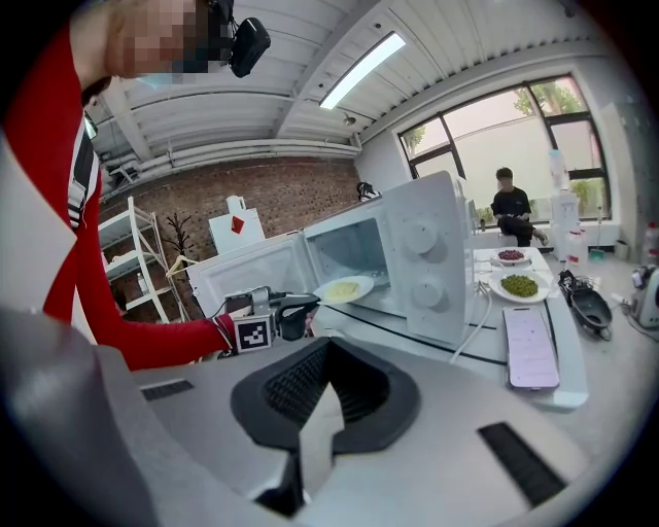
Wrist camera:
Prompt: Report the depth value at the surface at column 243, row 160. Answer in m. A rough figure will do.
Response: 1.91 meters.

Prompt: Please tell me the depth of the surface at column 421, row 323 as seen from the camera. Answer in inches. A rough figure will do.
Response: 8 inches.

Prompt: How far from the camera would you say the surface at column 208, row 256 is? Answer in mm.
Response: 1708 millimeters.

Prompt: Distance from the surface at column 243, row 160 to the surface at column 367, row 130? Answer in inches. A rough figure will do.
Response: 94 inches.

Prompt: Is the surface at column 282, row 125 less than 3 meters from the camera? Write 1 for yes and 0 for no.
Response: 1

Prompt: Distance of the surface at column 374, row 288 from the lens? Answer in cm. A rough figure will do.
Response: 38 centimeters.

